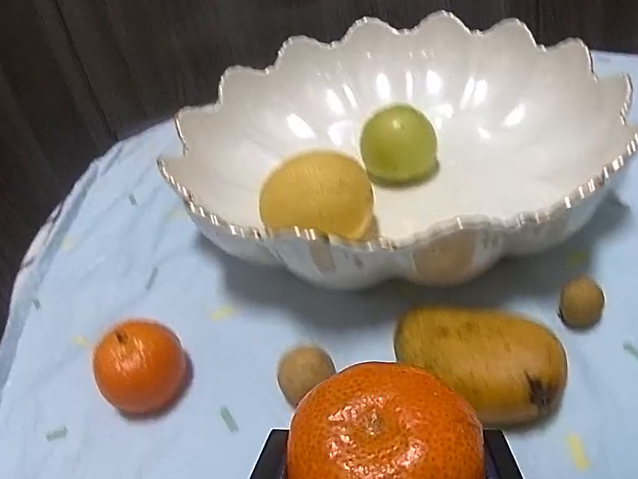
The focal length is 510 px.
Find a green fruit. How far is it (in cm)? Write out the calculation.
Location: (399, 144)
Edge pixels: (359, 148), (437, 143)
Size in the image = √((437 − 359)² + (148 − 143)²) = 78 px
Real size ≈ 4.7 cm
Depth = focal length × real size ÷ size in the image = 510 × 4.7 ÷ 78 = 30.7 cm
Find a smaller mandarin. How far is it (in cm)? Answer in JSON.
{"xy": [138, 366], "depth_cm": 20.9}
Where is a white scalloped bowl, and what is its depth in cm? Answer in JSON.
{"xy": [589, 126], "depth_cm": 28.3}
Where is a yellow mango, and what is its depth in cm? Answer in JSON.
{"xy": [482, 362], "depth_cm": 18.6}
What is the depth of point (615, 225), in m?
0.27
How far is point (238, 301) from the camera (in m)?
0.27
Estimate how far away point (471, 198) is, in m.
0.29
